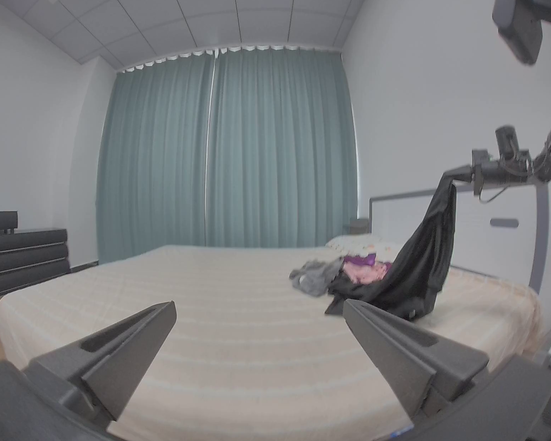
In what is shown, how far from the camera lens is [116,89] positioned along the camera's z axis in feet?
5.685

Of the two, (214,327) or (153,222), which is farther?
(153,222)

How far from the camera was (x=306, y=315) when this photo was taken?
533 mm

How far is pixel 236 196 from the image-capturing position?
1915 mm

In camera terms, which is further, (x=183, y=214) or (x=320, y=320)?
(x=183, y=214)

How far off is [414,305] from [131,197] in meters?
2.603

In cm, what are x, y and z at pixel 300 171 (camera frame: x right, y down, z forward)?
(27.5, -53.2, 195.4)

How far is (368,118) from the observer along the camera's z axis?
162.5cm

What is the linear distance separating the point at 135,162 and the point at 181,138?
67.3cm

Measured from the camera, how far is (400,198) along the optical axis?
49.95 inches

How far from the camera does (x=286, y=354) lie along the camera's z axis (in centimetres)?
36.3

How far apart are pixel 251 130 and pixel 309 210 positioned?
1.091 metres

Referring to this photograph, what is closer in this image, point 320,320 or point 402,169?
point 320,320

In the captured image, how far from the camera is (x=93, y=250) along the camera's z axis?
176.7 cm

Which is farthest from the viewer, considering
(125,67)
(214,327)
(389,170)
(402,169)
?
(125,67)

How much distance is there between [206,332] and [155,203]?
193.0 centimetres

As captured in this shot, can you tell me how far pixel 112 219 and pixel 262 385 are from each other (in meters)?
2.599

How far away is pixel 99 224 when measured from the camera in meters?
1.818

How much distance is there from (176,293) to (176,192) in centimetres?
155.3

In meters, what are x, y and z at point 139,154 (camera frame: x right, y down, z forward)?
(-1.649, -0.805, 1.816)

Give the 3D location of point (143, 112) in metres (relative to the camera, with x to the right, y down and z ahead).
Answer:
(-1.665, -1.384, 1.791)

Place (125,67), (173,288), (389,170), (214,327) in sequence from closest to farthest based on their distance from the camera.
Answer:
(214,327) < (173,288) < (389,170) < (125,67)

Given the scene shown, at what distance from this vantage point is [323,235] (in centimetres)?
201.3
